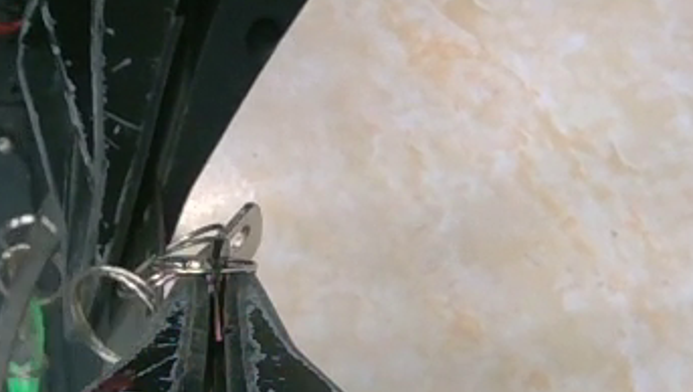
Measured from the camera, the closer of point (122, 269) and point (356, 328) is point (122, 269).
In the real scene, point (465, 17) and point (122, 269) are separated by 0.475 m, point to point.
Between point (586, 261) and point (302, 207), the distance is 0.175 m.
